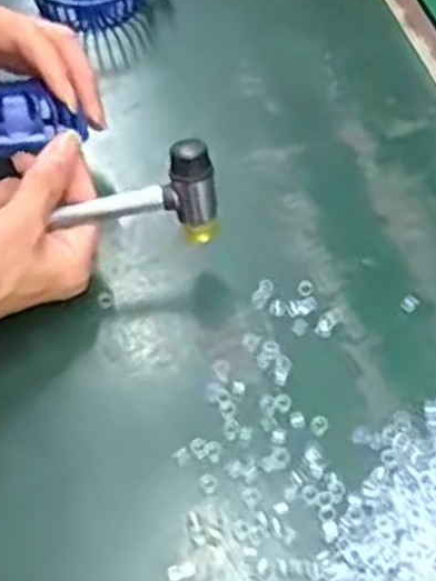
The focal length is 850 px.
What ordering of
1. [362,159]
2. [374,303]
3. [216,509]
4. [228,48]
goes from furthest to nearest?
[228,48]
[362,159]
[374,303]
[216,509]

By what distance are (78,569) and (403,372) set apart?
21.0 centimetres

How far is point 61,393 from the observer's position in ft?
1.58

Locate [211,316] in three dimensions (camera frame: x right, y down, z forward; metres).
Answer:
(-0.004, 0.016, 0.514)

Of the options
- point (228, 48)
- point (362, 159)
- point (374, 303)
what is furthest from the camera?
point (228, 48)

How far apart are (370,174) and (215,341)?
0.17 metres

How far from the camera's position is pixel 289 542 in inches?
16.99

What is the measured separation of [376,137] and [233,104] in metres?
0.10

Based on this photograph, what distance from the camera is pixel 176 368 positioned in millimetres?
490

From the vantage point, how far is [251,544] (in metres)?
0.43

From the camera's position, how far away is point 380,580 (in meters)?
0.41

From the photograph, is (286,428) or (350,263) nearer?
(286,428)

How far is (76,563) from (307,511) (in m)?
0.12

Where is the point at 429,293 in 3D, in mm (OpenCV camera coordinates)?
(131, 2, 520)

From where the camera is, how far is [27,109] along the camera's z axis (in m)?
0.50

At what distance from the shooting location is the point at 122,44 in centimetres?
66.7

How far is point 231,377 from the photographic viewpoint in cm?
48.7

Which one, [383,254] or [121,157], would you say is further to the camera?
[121,157]

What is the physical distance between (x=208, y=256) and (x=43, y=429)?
0.494ft

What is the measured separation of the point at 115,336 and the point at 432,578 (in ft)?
0.73

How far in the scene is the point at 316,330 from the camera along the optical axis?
1.654ft

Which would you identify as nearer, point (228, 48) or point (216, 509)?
point (216, 509)

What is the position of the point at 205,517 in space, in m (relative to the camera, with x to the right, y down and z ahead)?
(-0.007, 0.119, 0.442)
